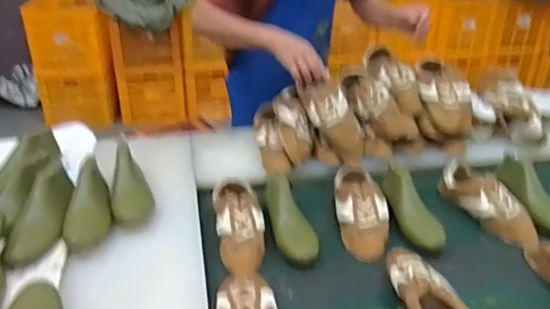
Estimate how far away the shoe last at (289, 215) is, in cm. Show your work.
Edges: (267, 179), (312, 263)
Actual span ≈ 19.5 cm
Span in the image = √((312 − 267)² + (263 − 179)²) = 95 px
Focal length ≈ 500 px
Depth = focal length × actual span / span in the image = 500 × 19.5 / 95 = 102.6 cm
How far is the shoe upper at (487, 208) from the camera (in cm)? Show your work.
Edges: (443, 168), (538, 241)
Actual span ≈ 25.8 cm
Span in the image = √((538 − 443)² + (241 − 168)²) = 120 px
Depth = focal length × actual span / span in the image = 500 × 25.8 / 120 = 107.5 cm
